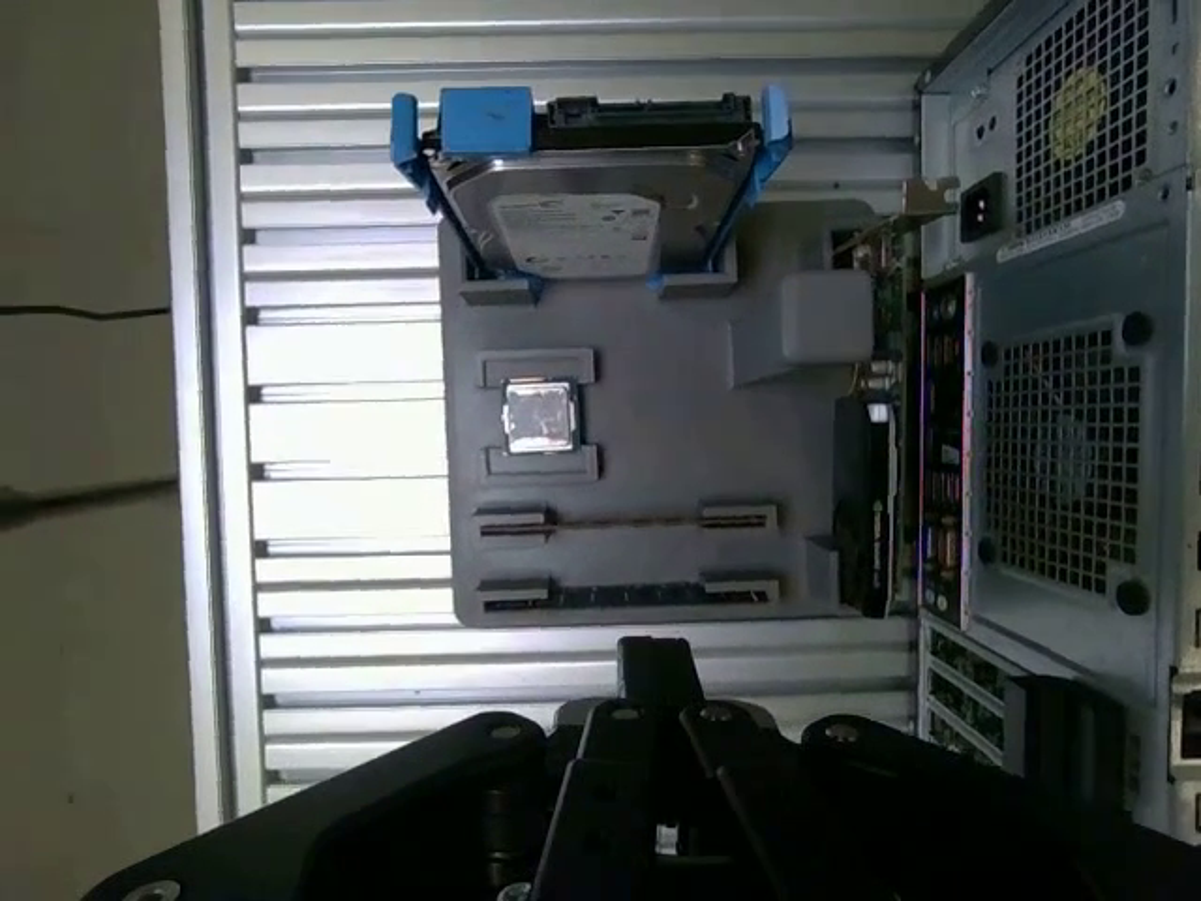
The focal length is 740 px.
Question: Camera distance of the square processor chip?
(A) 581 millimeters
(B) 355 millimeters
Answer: B

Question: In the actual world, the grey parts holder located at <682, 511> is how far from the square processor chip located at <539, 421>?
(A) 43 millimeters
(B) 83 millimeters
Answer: B

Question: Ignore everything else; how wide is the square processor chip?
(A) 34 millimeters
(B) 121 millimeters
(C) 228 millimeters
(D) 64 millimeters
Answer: A

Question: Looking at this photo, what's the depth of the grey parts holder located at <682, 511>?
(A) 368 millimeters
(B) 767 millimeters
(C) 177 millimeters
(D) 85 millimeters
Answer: A

